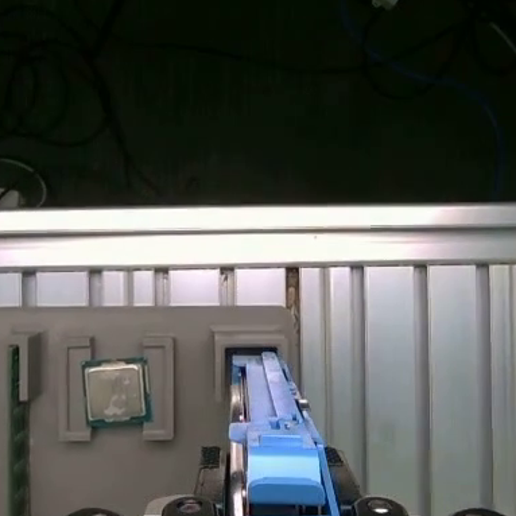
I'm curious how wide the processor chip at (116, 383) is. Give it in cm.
3.5
